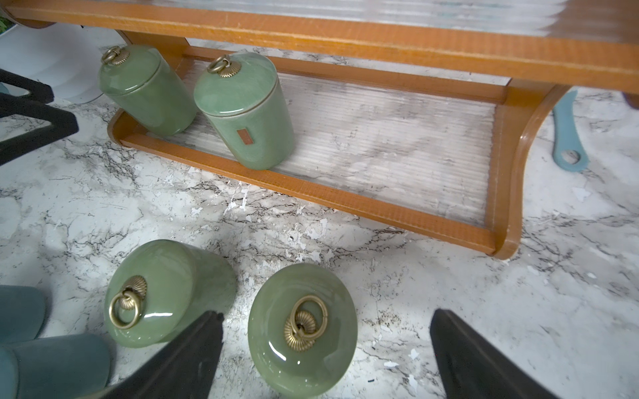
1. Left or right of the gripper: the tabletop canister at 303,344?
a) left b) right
a
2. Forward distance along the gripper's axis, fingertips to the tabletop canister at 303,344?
1.9 centimeters
